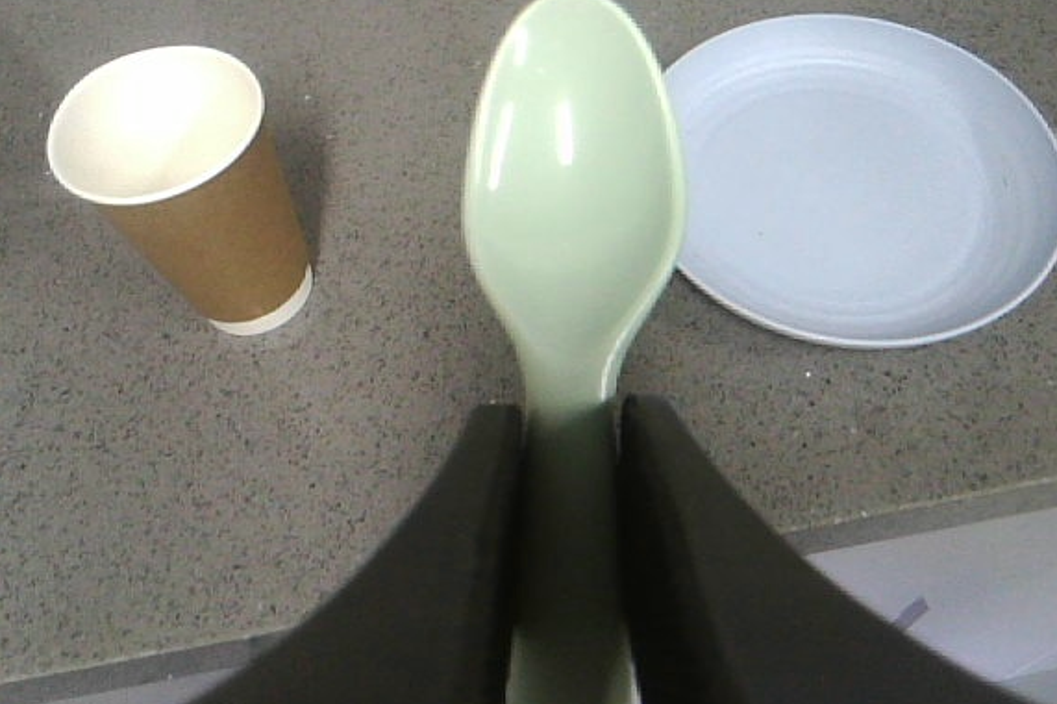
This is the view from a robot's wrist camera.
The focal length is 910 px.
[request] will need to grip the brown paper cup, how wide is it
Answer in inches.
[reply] 3.1 in
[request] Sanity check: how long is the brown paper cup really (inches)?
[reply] 5.4 in
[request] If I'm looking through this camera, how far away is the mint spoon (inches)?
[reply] 5.2 in
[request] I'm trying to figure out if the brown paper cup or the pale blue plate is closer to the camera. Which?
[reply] the brown paper cup
